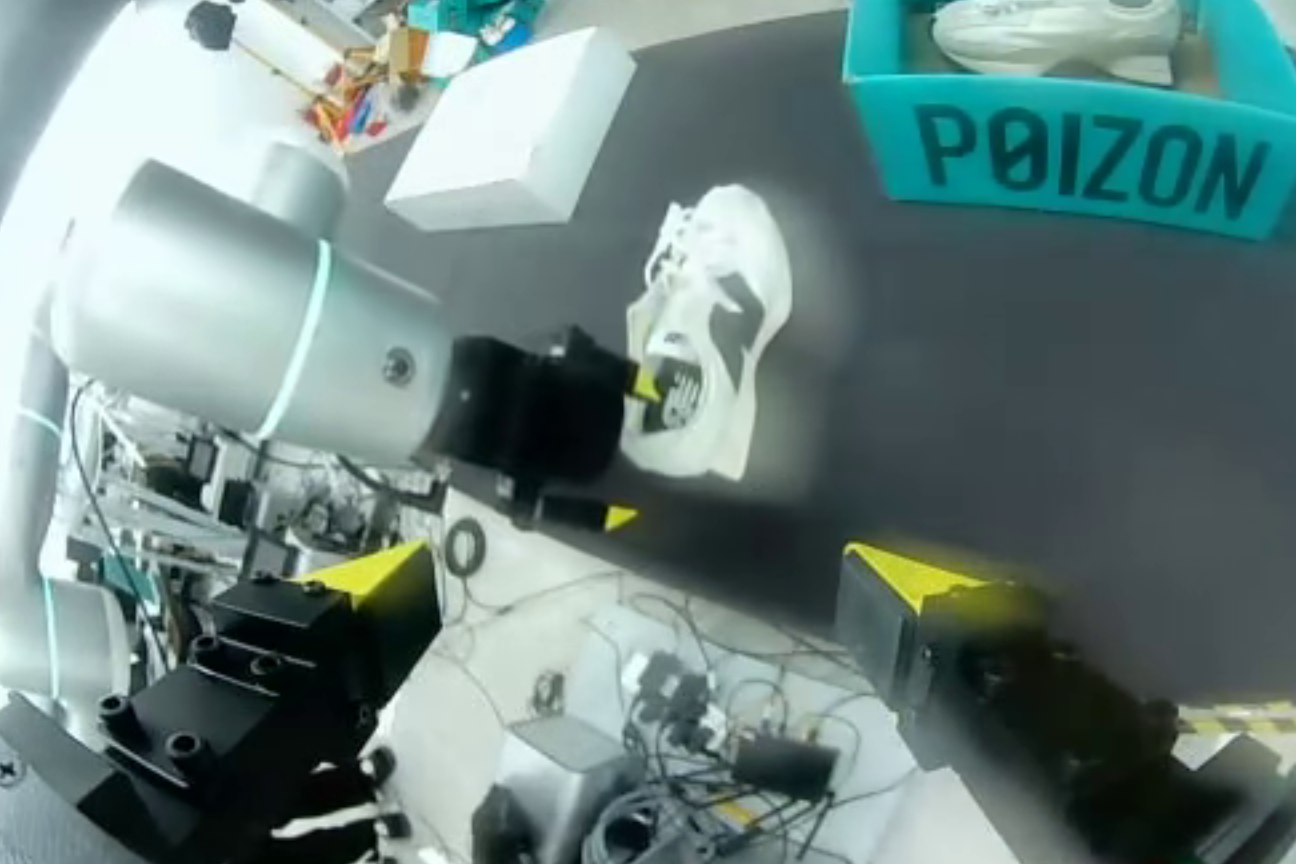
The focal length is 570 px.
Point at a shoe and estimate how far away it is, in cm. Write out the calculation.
Position in the image: (705, 332)
Edges: (627, 309), (766, 348)
Size in pixels = √((766 − 627)² + (348 − 309)²) = 144 px
Real size ≈ 12.7 cm
Distance from the camera = focal length × real size / size in pixels = 570 × 12.7 / 144 = 50.3 cm
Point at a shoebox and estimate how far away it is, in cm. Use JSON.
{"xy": [1092, 145], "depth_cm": 30.2}
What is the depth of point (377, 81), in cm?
386.6
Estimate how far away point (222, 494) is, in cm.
197.1
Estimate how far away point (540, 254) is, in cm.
73.4
